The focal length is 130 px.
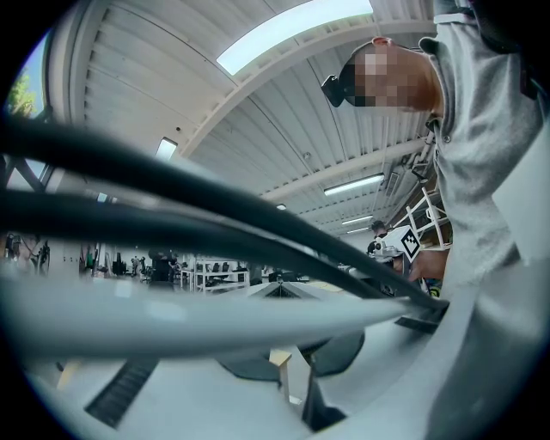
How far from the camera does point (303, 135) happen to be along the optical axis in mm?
1645

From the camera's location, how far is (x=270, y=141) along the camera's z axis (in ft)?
5.634

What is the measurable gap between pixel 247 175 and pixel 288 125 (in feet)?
4.124

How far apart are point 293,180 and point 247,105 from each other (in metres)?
1.715

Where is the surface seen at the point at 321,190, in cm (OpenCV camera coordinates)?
(110.1, -68.7, 309.3)

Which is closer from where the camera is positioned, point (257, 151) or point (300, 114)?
point (300, 114)

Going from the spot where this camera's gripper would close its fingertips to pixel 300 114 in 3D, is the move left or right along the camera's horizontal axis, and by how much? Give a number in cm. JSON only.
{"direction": "right", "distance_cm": 27.4}

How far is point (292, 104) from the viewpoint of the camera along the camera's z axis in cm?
121.5

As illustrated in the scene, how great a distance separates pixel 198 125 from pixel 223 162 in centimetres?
77.6

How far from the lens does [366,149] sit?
185.1 cm

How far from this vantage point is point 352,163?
2.072 meters

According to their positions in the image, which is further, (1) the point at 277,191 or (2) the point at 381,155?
(1) the point at 277,191

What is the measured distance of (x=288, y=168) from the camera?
2.332m

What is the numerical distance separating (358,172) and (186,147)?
3.164 meters

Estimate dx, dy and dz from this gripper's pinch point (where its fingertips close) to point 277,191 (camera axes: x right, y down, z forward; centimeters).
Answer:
(-1.8, -66.8, 282.4)

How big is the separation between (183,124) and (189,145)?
0.299 m

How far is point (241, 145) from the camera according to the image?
5.680 feet

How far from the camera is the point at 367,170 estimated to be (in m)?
2.358

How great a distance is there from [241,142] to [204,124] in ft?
1.953

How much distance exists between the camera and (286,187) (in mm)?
2804

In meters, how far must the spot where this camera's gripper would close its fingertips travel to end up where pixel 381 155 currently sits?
2.723

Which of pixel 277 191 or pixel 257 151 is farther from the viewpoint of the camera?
pixel 277 191

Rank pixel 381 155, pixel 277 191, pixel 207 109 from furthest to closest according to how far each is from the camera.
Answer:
pixel 277 191, pixel 381 155, pixel 207 109

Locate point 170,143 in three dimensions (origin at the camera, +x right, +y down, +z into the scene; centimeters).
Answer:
(-121.5, -84.2, 110.2)

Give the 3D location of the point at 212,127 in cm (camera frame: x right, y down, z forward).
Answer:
(-73.4, -102.4, 120.1)

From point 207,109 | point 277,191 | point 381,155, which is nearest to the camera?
point 207,109
